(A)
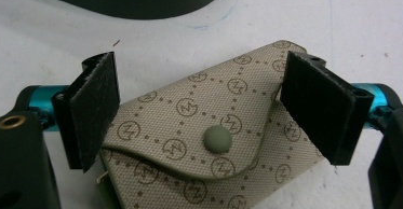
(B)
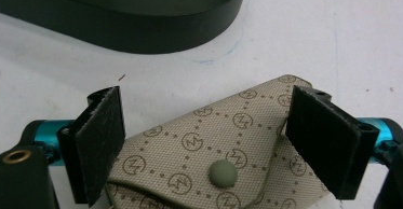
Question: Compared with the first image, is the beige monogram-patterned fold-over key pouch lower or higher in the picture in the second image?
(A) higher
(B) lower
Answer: (B) lower

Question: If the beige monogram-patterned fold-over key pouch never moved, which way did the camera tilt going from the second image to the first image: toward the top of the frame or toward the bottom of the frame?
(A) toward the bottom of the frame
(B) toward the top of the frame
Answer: (A) toward the bottom of the frame

